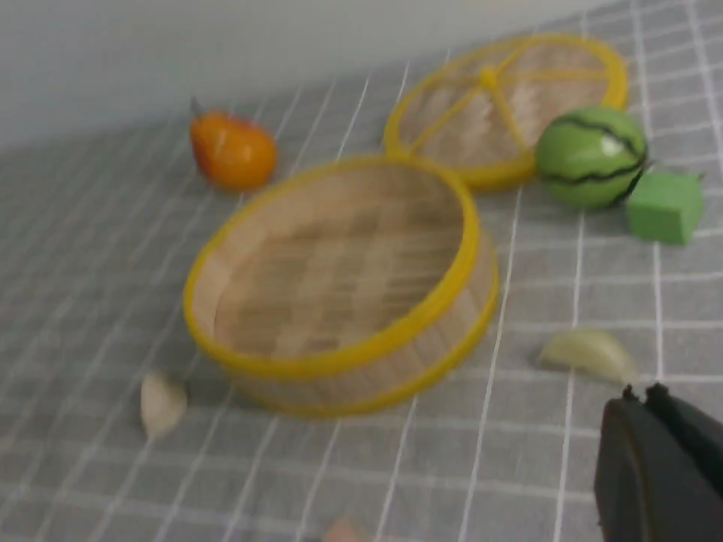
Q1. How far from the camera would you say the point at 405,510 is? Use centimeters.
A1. Close to 40.1 cm.

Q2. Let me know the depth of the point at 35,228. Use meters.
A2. The depth is 0.838 m.

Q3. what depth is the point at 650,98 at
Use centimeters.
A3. It's roughly 58.1 cm from the lens.

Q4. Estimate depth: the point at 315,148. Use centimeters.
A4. It's roughly 74.1 cm from the lens.

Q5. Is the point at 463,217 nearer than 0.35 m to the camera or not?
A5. No.

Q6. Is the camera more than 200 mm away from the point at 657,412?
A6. No.

